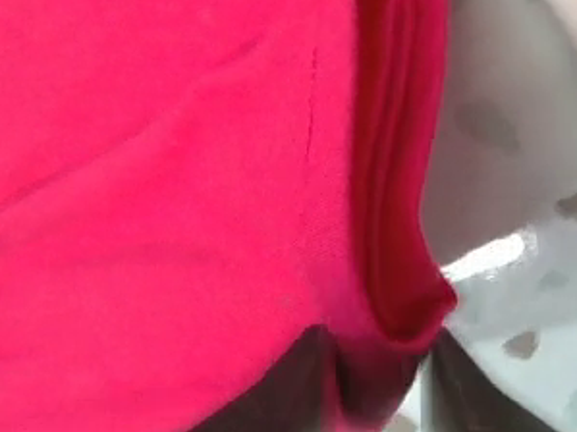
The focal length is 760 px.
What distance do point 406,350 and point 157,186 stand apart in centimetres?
11.5

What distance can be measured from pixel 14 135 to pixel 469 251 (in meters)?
0.152

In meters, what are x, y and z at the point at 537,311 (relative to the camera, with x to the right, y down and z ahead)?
(0.066, 0.025, 0.195)

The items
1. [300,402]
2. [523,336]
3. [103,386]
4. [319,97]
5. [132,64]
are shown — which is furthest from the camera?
[103,386]

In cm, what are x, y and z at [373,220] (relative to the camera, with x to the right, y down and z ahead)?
(1.8, 0.1, 15.9)

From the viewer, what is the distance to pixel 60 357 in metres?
0.285

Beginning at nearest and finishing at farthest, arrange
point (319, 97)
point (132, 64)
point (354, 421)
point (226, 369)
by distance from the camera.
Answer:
point (354, 421)
point (319, 97)
point (132, 64)
point (226, 369)

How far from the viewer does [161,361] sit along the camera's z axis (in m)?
0.259

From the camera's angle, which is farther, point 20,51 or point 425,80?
point 20,51

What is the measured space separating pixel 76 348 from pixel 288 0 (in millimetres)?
152

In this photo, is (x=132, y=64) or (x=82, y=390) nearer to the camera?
(x=132, y=64)

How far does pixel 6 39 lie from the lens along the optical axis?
0.816ft

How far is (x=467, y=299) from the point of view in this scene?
20.4 centimetres

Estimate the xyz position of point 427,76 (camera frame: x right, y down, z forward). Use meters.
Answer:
(0.033, -0.033, 0.180)

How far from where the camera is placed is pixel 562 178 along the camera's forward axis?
0.181 m

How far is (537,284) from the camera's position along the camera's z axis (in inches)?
7.58

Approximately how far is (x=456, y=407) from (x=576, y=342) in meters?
0.111

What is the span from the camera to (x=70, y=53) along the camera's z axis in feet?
0.777

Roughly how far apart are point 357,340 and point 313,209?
0.103 ft

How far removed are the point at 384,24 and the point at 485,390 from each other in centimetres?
9.8

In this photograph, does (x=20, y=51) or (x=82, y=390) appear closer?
(x=20, y=51)

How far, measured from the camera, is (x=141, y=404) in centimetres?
27.2

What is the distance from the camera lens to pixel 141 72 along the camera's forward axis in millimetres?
224
